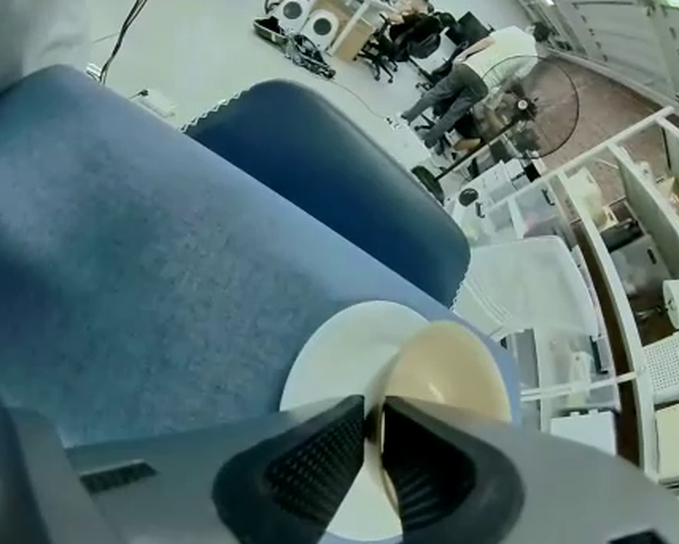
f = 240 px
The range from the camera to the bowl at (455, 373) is 13.2 centimeters.
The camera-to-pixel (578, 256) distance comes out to 87.8 centimeters.
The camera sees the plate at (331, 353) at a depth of 13.9 centimeters.
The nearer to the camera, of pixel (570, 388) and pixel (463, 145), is pixel (570, 388).
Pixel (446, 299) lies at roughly 25.9 centimeters from the camera.
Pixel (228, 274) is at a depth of 12.9 centimeters.
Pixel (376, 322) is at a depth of 15.8 centimeters.
